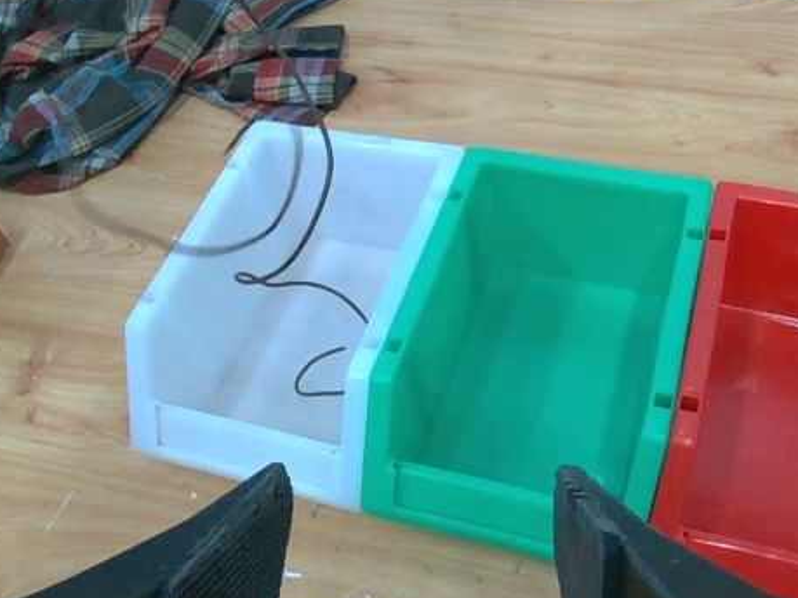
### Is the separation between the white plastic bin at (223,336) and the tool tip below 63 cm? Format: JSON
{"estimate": true}

